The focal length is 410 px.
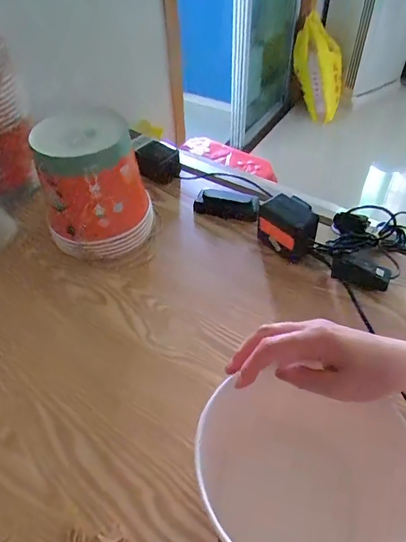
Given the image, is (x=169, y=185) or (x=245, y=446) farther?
(x=169, y=185)

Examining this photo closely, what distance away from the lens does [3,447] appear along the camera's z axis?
0.451 m

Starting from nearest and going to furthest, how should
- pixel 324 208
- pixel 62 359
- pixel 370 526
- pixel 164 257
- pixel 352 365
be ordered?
pixel 352 365 → pixel 370 526 → pixel 62 359 → pixel 164 257 → pixel 324 208

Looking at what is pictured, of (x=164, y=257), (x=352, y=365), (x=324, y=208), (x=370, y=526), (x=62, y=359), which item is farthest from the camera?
(x=324, y=208)

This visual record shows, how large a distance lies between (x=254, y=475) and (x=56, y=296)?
34.9cm

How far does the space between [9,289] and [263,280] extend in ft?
1.219

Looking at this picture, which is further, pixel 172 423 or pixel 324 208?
pixel 324 208

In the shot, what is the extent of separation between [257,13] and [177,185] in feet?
5.227

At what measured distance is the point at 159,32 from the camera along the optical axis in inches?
52.68

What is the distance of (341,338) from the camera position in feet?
1.016

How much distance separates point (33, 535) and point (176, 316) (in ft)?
0.944

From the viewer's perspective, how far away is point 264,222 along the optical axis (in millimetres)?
598

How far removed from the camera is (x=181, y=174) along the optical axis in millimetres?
749

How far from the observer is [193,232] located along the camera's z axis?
664 millimetres

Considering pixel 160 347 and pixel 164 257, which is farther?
pixel 164 257

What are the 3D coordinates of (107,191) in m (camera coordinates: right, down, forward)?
(-0.133, -0.111, 0.565)

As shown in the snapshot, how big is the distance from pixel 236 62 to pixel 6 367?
2.294 meters

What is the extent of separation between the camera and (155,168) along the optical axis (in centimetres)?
73.3

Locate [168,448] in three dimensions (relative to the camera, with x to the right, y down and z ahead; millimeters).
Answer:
(-37, 191, 437)

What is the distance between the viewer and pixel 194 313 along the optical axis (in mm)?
568

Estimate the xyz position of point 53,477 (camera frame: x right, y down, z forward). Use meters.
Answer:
(-0.156, 0.215, 0.425)

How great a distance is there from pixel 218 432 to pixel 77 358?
204 millimetres

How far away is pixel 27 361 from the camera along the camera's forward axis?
0.519 m
